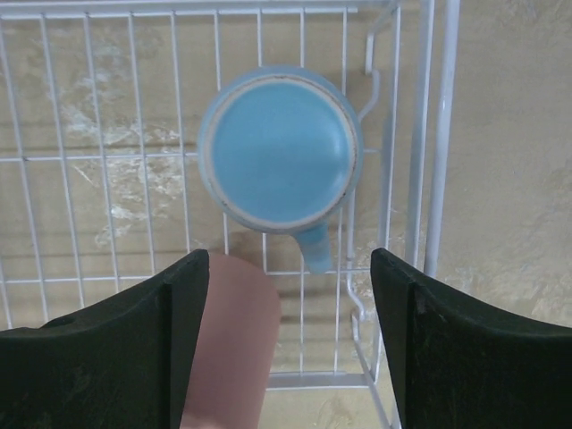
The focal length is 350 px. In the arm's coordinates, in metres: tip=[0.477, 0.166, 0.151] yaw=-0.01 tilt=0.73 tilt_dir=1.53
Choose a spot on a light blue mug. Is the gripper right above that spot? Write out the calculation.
Light blue mug: at (281, 138)
Going straight down, the gripper lands at: (287, 210)
Offset right in the picture ≈ -0.002 m
Offset up in the picture ≈ 0.048 m
Picture right, in the arm's axes = (cos(yaw), sin(yaw)) = (cos(-0.01), sin(-0.01)) = (1.000, -0.010)
Picture up, in the arm's axes = (-sin(yaw), cos(yaw)) = (0.010, 1.000)
Move = offset right × picture right + offset up × picture up = -0.002 × (1.000, -0.010) + 0.048 × (0.010, 1.000) = (-0.002, 0.048) m
Goal = tip + move = (0.477, 0.166) + (-0.002, 0.048) = (0.475, 0.214) m
Distance to move = √((-0.002)² + 0.048²) = 0.048 m
Lined up (within 0.02 m)? 0.048 ≥ 0.02, so no
